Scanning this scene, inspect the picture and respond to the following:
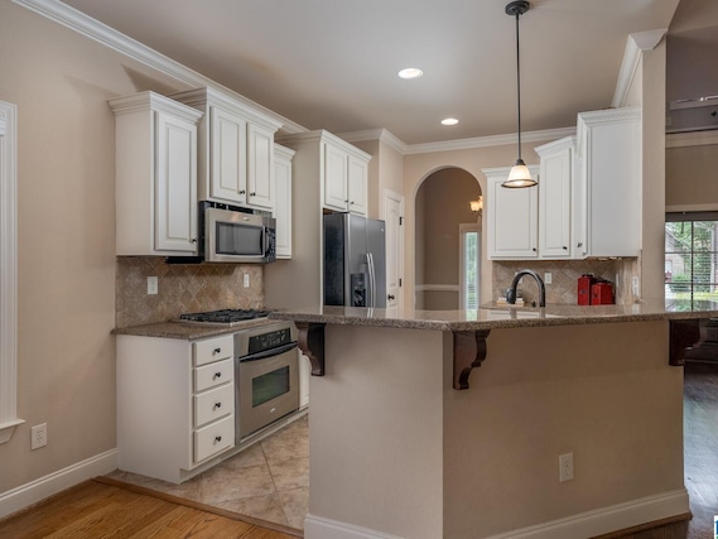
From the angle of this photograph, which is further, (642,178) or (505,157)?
(505,157)

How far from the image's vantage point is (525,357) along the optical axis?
1.99m

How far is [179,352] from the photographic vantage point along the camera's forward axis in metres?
2.73

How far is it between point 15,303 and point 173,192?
1020 millimetres

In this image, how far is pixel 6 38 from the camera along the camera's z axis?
2.39m

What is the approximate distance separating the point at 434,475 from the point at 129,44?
3024 millimetres

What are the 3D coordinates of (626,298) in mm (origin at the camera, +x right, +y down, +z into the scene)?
(2052, 222, 3561)

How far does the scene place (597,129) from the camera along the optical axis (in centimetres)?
304

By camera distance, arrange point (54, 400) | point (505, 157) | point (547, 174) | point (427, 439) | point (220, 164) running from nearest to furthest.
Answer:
1. point (427, 439)
2. point (54, 400)
3. point (220, 164)
4. point (547, 174)
5. point (505, 157)

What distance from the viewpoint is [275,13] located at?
2691mm

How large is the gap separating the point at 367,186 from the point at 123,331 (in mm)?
2889

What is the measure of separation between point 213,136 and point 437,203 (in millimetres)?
5426

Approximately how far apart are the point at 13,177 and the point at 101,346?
1051mm

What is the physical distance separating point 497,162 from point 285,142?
2.45 m

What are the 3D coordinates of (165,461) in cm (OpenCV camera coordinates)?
(-111, 111, 275)

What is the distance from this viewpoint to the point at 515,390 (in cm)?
197

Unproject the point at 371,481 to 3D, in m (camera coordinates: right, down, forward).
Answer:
(0.05, 0.88, 1.97)

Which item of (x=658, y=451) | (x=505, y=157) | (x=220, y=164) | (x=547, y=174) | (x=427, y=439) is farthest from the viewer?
(x=505, y=157)

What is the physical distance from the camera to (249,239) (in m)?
3.44

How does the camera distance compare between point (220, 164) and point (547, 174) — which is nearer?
point (220, 164)

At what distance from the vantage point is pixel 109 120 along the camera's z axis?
2908 millimetres

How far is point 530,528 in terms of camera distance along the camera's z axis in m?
1.97

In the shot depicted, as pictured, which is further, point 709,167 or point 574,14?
point 709,167
